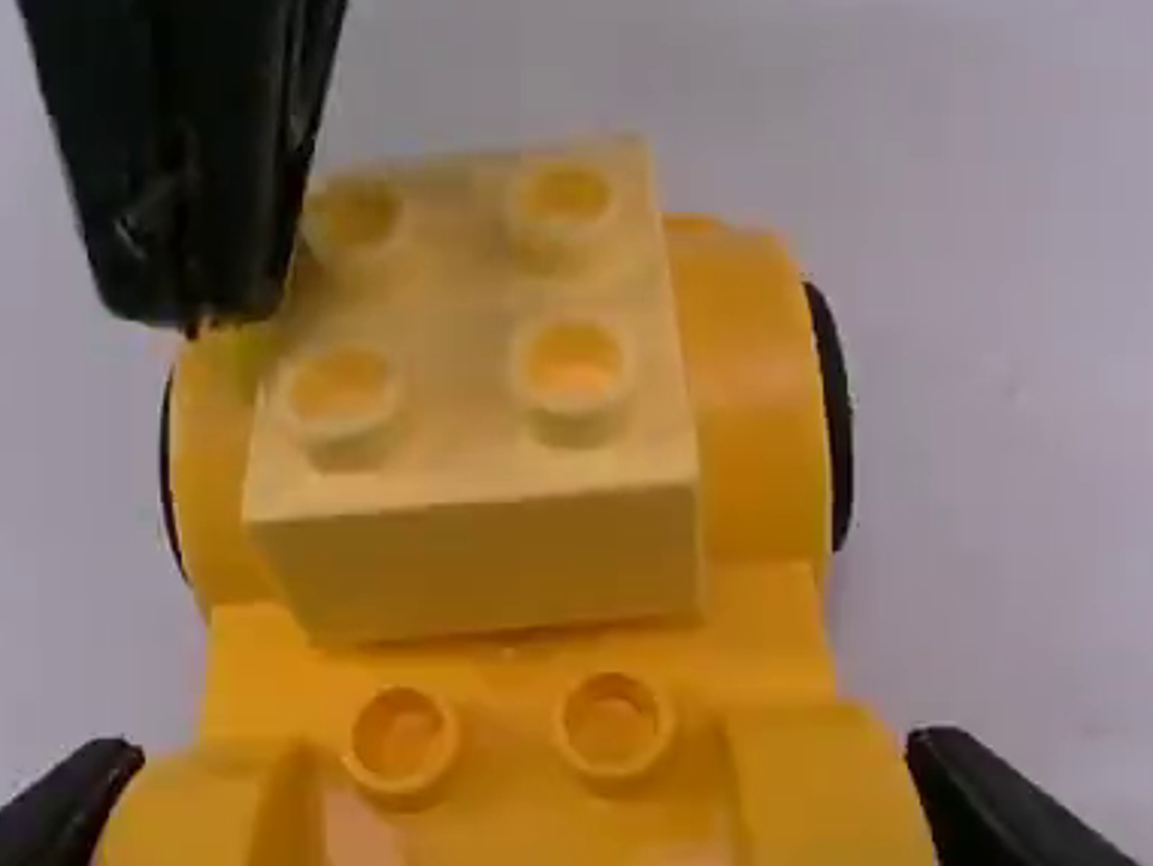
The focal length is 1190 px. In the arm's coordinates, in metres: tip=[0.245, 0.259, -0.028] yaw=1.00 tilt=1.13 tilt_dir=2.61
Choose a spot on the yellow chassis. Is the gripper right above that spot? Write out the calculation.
Yellow chassis: pixel (525, 679)
Going straight down, the gripper lands at: (532, 806)
Gap right in the image ≈ 0.000 m
Gap up in the image ≈ 0.008 m
Image right, in the arm's axes = (cos(yaw), sin(yaw)) = (cos(1.00), sin(1.00)) = (0.540, 0.841)
Image up, in the arm's axes = (-sin(yaw), cos(yaw)) = (-0.841, 0.540)
Move = gap right * image right + gap up * image up = 0.000 * (0.540, 0.841) + 0.008 * (-0.841, 0.540) = (-0.007, 0.004) m
Goal = tip + move = (0.245, 0.259) + (-0.007, 0.004) = (0.238, 0.263) m
Length of the move = sqrt((-0.007)^2 + 0.004^2) = 0.008 m
Lined up (within 0.02 m)? 0.008 < 0.02, so yes
